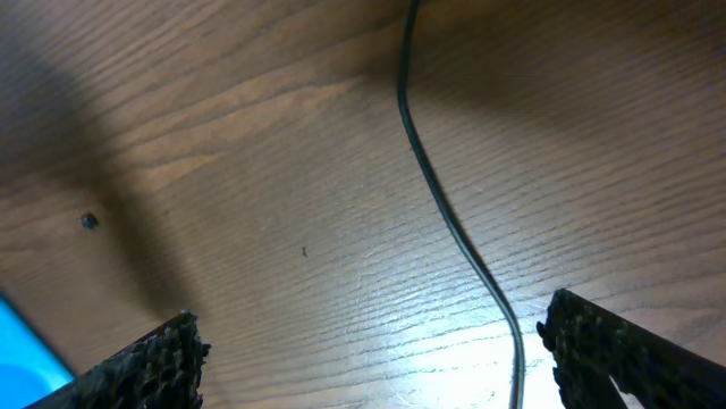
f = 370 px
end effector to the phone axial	5.3 centimeters.
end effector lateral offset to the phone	Left: 15.6 centimeters.
